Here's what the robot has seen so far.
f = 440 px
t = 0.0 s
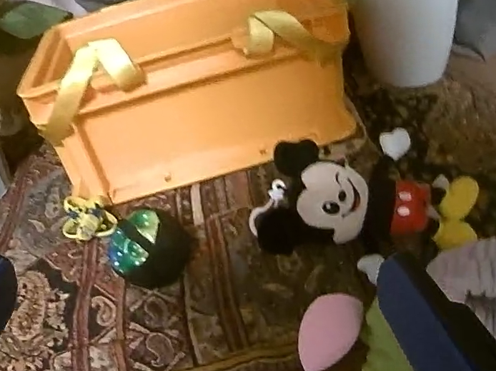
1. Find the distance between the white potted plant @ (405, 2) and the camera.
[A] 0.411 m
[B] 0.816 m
A
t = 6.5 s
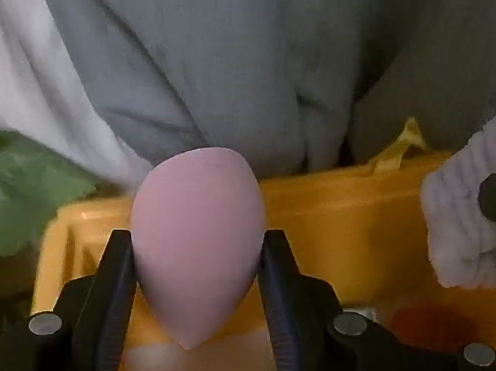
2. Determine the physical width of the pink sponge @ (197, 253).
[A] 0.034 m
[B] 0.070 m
A
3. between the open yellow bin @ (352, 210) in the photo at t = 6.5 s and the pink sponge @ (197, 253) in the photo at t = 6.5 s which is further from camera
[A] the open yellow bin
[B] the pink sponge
A
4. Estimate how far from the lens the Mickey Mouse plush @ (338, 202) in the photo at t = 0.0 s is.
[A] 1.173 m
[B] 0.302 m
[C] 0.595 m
B
